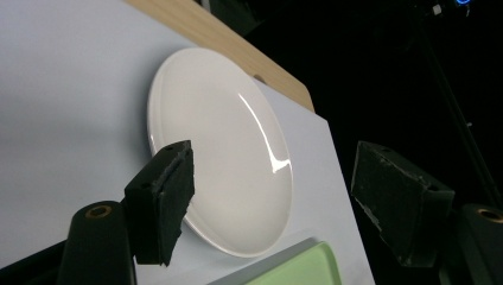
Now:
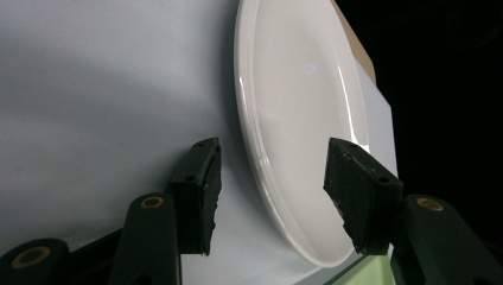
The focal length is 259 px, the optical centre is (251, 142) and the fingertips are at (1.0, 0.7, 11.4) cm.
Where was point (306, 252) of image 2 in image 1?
[229, 248]
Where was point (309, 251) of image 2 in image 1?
[228, 247]
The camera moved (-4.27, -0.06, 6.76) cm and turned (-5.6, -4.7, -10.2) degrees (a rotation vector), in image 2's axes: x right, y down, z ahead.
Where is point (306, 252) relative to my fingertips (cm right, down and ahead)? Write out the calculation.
Same point in image 1: (229, 248)
Lens distortion: small
Without the rotation = (229, 248) rotated by (5.6, 4.7, 10.2) degrees = (235, 216)
Disparity in x = 235 - 306 = -71 px
Pixels from centre = 235 - 251 = -16 px
Depth = (focal length · move right - pixels from centre · move ahead) / disparity = (259 · (-4.27) - (-16) · 6.76) / (-71) = (-1105.93 - (-108.16)) / (-71) = -997.77 / (-71) = 14.1 cm
Right of the camera = (x - centre x) · depth / focal length = (306 - 251) · 14.1 / 259 = 3.0 cm
Down from the camera = (y - centre y) · depth / focal length = (252 - 142) · 14.1 / 259 = 6.0 cm
From the fingertips = (right, down, depth) - fingertips = (3.0, 6.0, 14.1) - (1.0, 0.7, 11.4) = (2.0, 5.3, 2.7) cm
Between the fingers? no
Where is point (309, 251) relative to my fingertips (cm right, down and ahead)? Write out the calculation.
Same point in image 1: (228, 247)
Lens distortion: small
Without the rotation = (228, 247) rotated by (5.6, 4.7, 10.2) degrees = (234, 215)
Disparity in x = 234 - 309 = -75 px
Pixels from centre = 234 - 251 = -17 px
Depth = (focal length · move right - pixels from centre · move ahead) / disparity = (259 · (-4.27) - (-17) · 6.76) / (-75) = (-1105.93 - (-114.92)) / (-75) = -991.01 / (-75) = 13.2 cm
Right of the camera = (x - centre x) · depth / focal length = (309 - 251) · 13.2 / 259 = 3.0 cm
Down from the camera = (y - centre y) · depth / focal length = (251 - 142) · 13.2 / 259 = 5.6 cm
From the fingertips = (right, down, depth) - fingertips = (3.0, 5.6, 13.2) - (1.0, 0.7, 11.4) = (2.0, 4.9, 1.8) cm
Between the fingers? no
